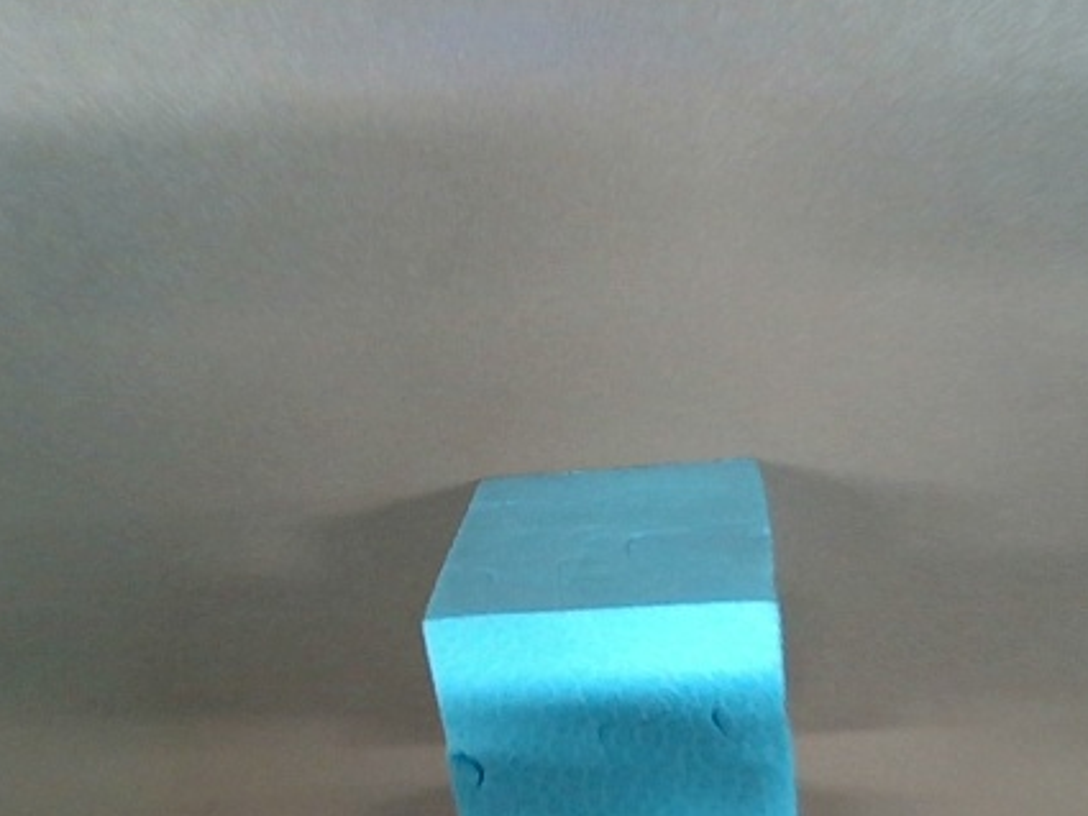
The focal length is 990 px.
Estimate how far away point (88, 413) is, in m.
0.208
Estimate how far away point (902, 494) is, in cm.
21.1
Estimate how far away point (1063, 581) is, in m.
0.219
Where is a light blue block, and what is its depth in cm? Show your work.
Position in the image: (605, 633)
Edges: (438, 698), (782, 670)
Apparent span = sqrt((782 - 438)^2 + (698 - 670)^2) = 345 px
True span: about 5.5 cm
Depth = focal length * true span / apparent span = 990 * 5.5 / 345 = 15.8 cm
